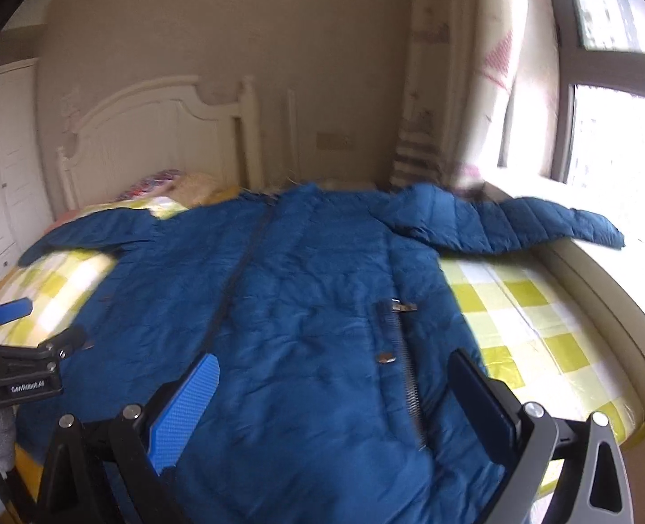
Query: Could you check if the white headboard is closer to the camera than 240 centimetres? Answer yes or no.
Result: yes
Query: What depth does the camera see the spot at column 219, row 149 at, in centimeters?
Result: approx. 124.1 centimetres
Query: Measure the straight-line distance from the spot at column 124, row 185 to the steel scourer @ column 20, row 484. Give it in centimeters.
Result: no steel scourer in view
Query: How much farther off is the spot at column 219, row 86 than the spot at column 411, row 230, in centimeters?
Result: approx. 66.5 centimetres
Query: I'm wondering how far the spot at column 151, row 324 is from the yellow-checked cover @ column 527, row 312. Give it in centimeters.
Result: approx. 48.5 centimetres
